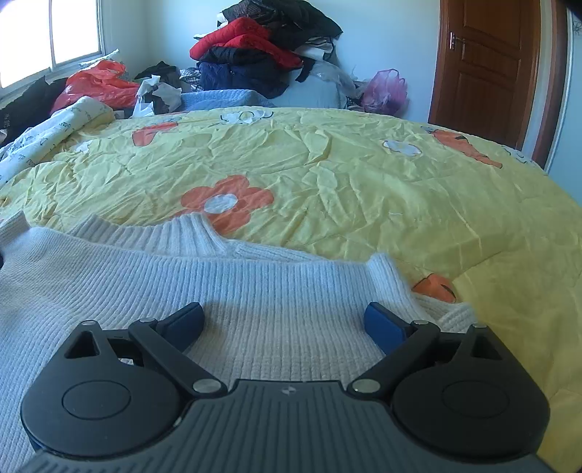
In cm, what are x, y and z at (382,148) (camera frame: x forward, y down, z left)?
(34.8, -13.3, -13.5)

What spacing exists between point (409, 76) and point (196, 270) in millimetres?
2158

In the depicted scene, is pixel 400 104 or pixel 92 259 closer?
pixel 92 259

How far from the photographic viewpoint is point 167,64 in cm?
204.4

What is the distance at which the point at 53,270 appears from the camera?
14.1 centimetres

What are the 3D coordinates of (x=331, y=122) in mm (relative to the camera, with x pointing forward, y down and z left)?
(430, -207, -78)

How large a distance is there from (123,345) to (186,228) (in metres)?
0.14

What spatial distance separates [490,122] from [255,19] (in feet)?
6.15

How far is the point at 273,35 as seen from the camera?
4.236 ft

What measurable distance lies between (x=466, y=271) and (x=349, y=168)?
178 millimetres

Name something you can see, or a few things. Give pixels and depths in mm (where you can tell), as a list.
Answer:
- brown door [487, 68]
- pink bag [385, 87]: 1499 mm
- orange bag [98, 83]: 652 mm
- folded patterned quilt [51, 134]
- yellow flowered bedspread [346, 174]: 288 mm
- white ribbed knit sweater [218, 290]: 154 mm

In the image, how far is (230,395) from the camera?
54 millimetres

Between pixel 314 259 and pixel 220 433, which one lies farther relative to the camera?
pixel 314 259

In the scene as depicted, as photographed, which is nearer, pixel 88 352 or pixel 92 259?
pixel 88 352

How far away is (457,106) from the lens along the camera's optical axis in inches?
61.96

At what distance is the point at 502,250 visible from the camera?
18.5cm

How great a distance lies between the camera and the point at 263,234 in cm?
21.5

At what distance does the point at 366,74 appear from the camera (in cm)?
170.5
